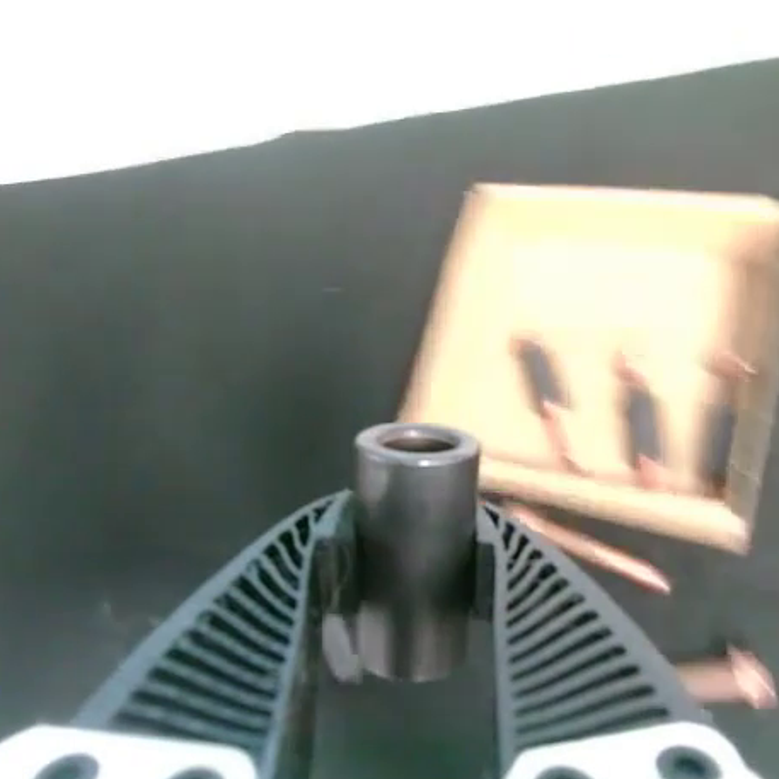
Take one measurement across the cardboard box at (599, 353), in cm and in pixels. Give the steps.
Real size: about 15.8 cm
Edges: (569, 508), (631, 190)
Apparent size = sqrt((631 - 569)^2 + (508 - 190)^2) = 324 px
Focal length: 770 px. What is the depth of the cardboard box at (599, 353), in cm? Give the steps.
Distance = focal length * real size / apparent size = 770 * 15.8 / 324 = 37.5 cm
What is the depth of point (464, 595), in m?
0.128
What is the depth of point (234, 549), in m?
0.440
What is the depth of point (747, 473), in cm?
35.4
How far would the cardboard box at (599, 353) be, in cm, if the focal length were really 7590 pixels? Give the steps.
Distance = focal length * real size / apparent size = 7590 * 15.8 / 324 = 370.1 cm
